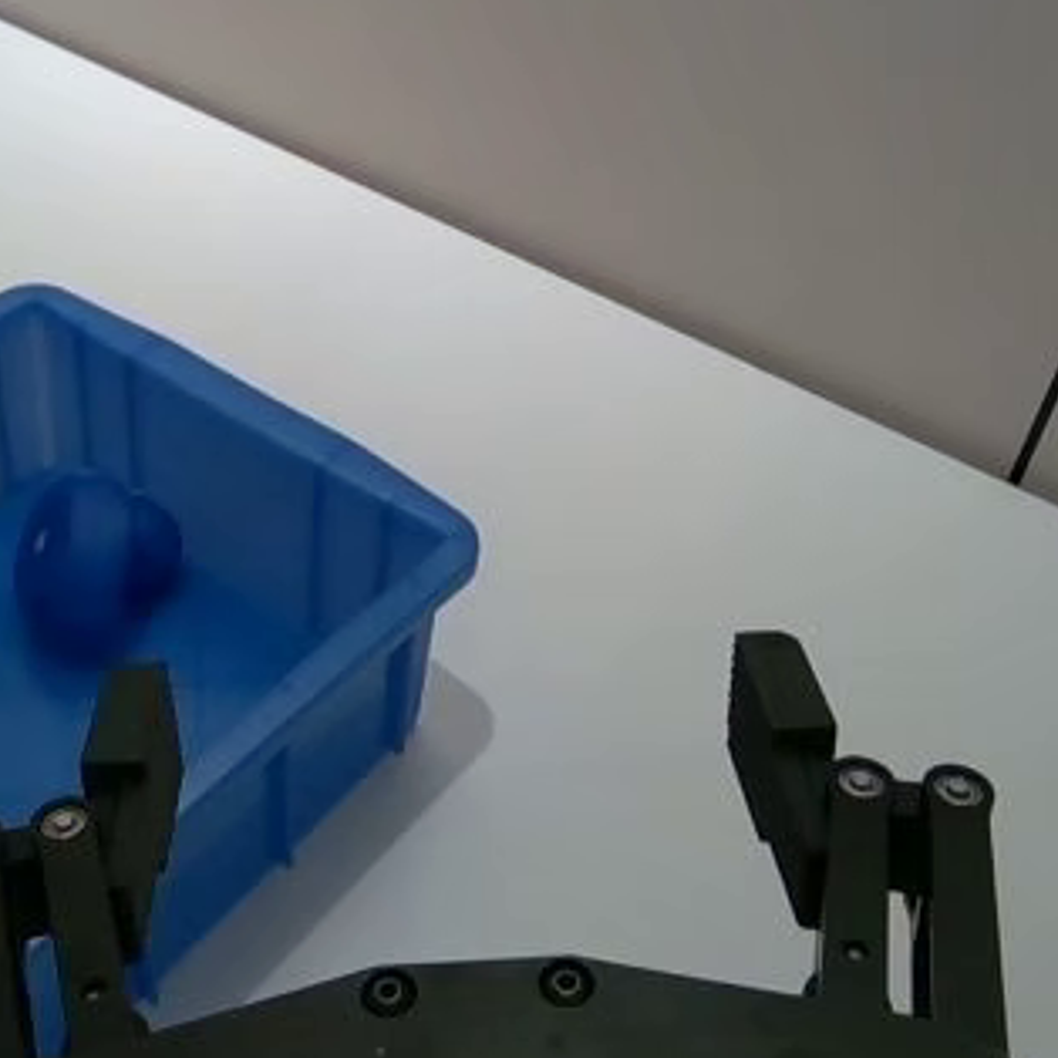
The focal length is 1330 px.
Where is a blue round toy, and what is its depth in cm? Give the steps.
Pixel: (102, 547)
Opposite edges: (34, 631), (141, 497)
Apparent span = √((141 − 34)² + (631 − 497)²) = 171 px
True span ≈ 4.8 cm
Distance = focal length × true span ÷ apparent span = 1330 × 4.8 ÷ 171 = 37.3 cm
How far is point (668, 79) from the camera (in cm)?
51.8
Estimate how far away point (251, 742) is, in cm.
28.5
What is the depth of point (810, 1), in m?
0.47
